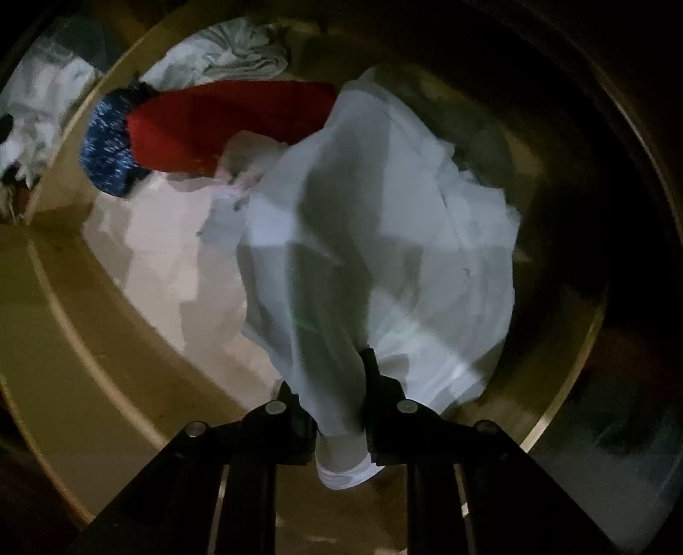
[request] Estimate the real-world distance between the surface at (x=265, y=272) and the surface at (x=201, y=218). I need it in millimetres.
[reply] I'd say 102 mm.
[request] Give the depth of the surface at (x=201, y=218) relative to the camera. I need it in millimetres.
[reply] Looks like 154 mm.
[request] How far into the scene is the surface at (x=265, y=272), counting from the camera? I need it in millimetres.
[reply] The depth is 89 mm.
[request] camera to the surface at (x=222, y=360) distance pls
I need it in millimetres.
[reply] Close to 157 mm.
[request] Looking at this photo, what's the depth of the surface at (x=116, y=250)? I need it in millimetres.
[reply] Roughly 155 mm from the viewpoint.
[request] Which one is deeper in the image, the surface at (x=293, y=211) or the surface at (x=232, y=200)?
[reply] Farther: the surface at (x=232, y=200)
[request] How far does the camera sit from the surface at (x=134, y=251)? I need it in millimetres.
[reply] Close to 156 mm.
[request] how far is it the surface at (x=134, y=251) to the surface at (x=232, y=200)
I need it in millimetres.
[reply] It comes to 117 mm.
